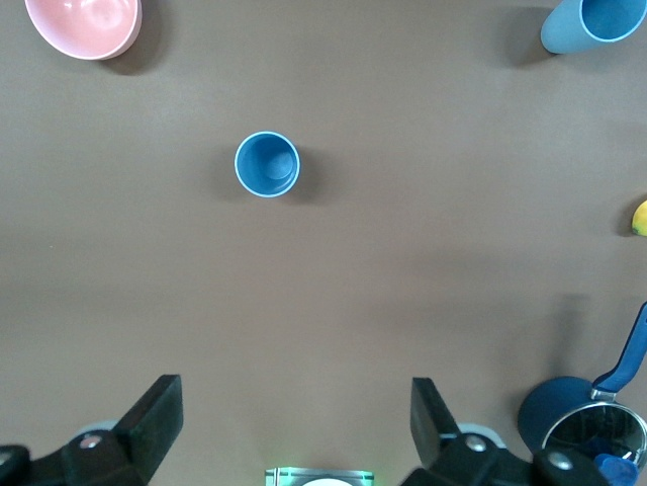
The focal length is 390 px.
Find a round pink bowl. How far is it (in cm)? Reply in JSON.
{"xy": [86, 29], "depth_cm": 51.6}
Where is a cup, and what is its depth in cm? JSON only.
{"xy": [268, 162], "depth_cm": 57.0}
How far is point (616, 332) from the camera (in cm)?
64.5
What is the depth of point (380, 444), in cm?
69.0
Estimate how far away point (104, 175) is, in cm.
57.6
